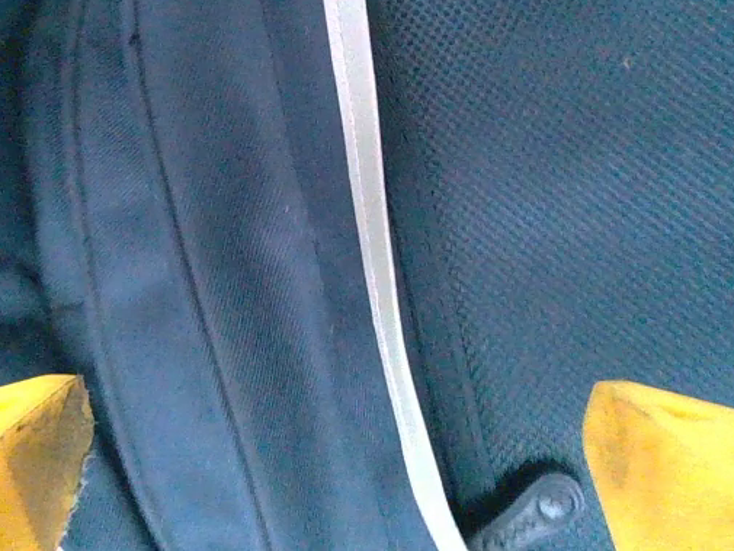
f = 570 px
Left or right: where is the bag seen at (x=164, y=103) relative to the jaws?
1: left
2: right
1: left
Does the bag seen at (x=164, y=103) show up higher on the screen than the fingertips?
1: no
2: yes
2: yes
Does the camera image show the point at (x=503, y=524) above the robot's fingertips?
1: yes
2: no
2: no
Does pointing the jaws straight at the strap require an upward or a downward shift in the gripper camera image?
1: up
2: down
1: up
